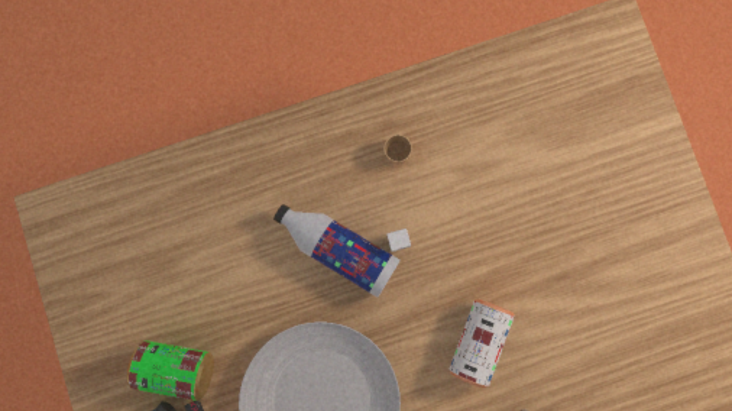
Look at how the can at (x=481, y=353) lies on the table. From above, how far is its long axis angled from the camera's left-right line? 69 deg
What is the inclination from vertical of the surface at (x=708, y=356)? 90 deg
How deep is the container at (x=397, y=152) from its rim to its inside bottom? 40 mm
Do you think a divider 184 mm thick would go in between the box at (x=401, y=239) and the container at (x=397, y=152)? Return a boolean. false
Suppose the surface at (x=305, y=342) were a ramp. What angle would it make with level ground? 28 deg
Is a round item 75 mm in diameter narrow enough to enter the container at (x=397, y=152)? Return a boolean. false
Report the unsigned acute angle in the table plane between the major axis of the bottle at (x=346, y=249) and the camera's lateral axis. 31 deg
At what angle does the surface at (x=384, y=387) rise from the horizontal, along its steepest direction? 31 deg
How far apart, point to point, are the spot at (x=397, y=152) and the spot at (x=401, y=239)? 169 mm
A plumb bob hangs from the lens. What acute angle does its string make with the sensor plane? 84 deg
